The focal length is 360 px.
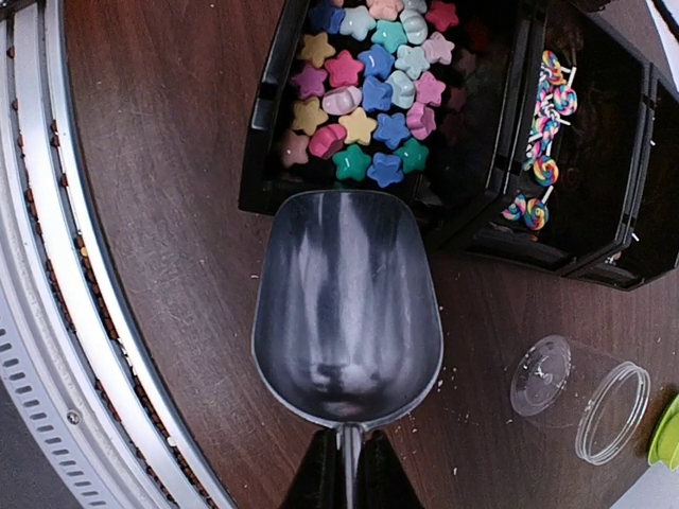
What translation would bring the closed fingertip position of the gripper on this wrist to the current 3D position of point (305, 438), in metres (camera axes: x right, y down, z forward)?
(-0.031, 0.081, 0.144)

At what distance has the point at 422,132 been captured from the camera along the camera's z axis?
203mm

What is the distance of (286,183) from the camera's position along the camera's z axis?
0.18 meters

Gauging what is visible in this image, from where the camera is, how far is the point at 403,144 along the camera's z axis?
0.671ft

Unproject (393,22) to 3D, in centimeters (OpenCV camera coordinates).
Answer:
(2.9, -14.0, 18.7)

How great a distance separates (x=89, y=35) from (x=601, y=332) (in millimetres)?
524

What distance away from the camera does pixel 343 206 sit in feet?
0.48

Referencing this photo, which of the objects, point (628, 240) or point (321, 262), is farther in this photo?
point (628, 240)

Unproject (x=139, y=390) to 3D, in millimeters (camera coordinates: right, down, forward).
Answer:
(-140, 95, 206)

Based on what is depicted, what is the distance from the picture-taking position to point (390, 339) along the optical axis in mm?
113

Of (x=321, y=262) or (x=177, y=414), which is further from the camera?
(x=177, y=414)

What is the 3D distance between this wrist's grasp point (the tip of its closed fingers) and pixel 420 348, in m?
0.04

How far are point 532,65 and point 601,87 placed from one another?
0.371ft

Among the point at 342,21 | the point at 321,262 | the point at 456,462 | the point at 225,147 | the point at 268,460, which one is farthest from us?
the point at 456,462

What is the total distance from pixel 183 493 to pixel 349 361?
22.6cm

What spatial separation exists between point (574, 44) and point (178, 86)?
0.27 m

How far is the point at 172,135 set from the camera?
195 mm

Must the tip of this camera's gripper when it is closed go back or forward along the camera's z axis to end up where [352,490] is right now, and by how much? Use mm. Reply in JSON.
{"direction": "back", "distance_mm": 23}

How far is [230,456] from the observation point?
0.22 m

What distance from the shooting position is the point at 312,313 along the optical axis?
0.12 m

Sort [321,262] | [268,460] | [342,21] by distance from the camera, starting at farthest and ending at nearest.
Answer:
[268,460] → [342,21] → [321,262]

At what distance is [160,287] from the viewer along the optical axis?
202 mm

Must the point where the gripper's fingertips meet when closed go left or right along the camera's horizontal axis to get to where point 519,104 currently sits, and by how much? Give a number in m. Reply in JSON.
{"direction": "right", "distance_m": 0.086}

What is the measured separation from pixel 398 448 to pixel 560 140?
28.0cm

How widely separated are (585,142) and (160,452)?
391 millimetres

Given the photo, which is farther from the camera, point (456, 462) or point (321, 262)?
point (456, 462)

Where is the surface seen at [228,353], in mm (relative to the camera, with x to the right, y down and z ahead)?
(-75, 65, 217)
